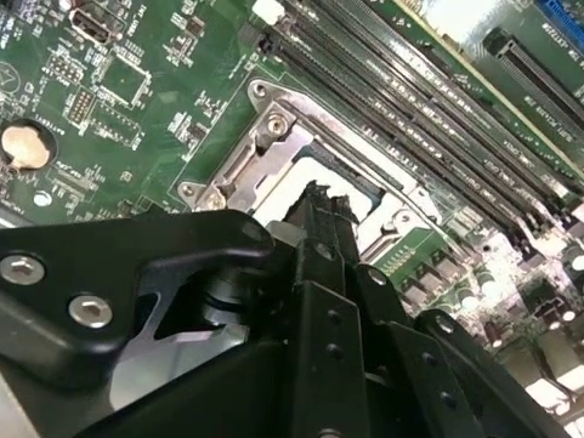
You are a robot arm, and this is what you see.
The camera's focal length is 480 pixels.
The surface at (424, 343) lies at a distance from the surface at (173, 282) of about 52mm.
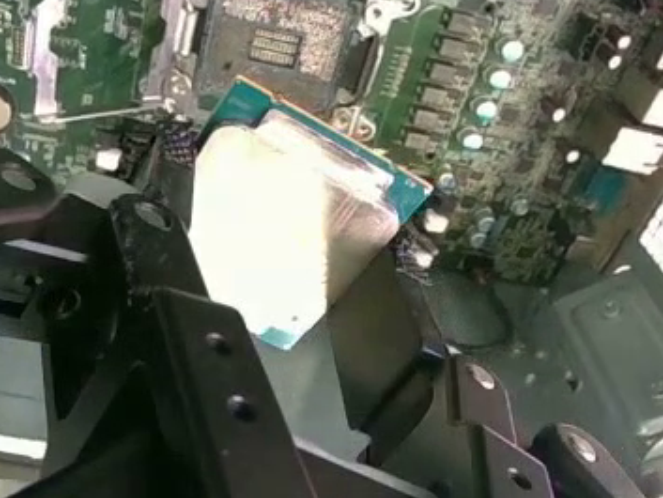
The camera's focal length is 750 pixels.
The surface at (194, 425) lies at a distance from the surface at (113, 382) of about 23mm.
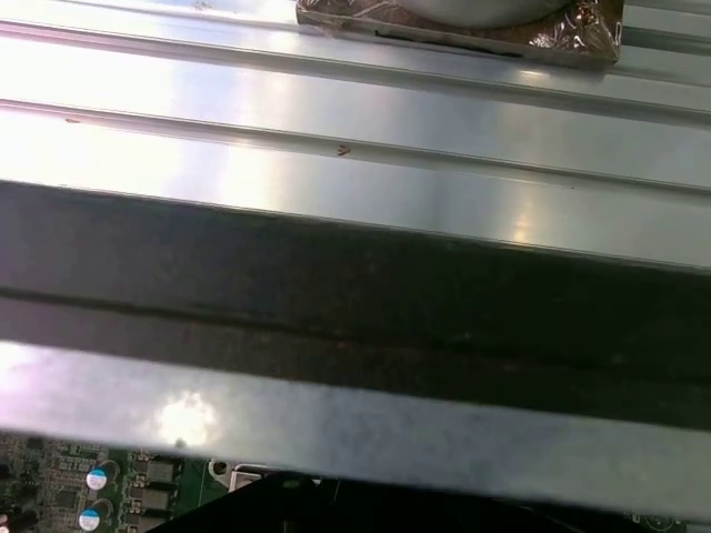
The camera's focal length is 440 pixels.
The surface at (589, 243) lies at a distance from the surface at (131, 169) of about 228mm.
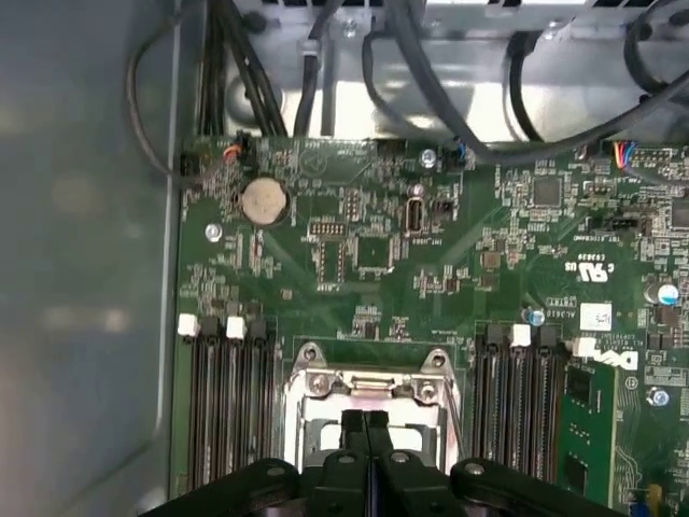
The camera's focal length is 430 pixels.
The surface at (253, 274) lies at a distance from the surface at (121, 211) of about 60mm.
